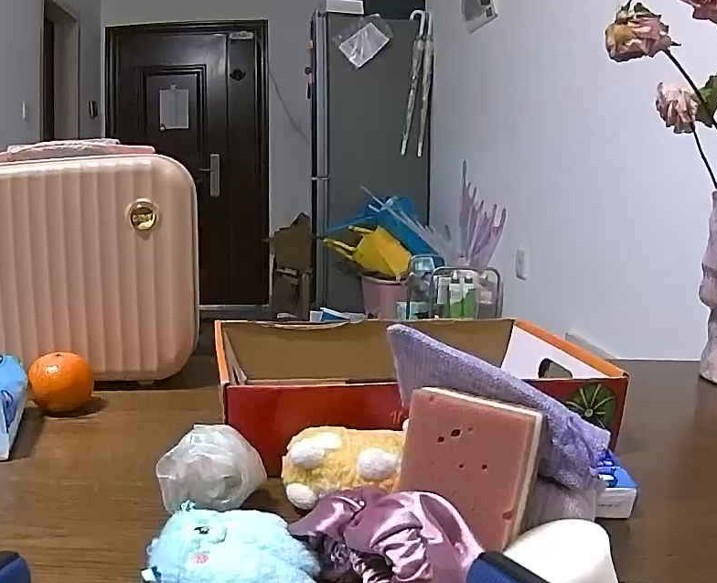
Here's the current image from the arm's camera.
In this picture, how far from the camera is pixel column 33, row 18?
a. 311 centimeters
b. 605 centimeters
a

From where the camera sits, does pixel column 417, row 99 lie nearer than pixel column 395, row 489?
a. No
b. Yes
a

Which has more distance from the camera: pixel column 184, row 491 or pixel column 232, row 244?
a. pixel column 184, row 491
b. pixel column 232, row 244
b

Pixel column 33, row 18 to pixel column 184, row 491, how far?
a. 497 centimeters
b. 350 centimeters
b

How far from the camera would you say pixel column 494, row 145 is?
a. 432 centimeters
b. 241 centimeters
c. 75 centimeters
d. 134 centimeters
b

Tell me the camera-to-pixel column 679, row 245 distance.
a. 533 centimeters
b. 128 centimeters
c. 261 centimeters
b

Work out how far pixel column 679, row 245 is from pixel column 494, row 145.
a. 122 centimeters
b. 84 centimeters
a

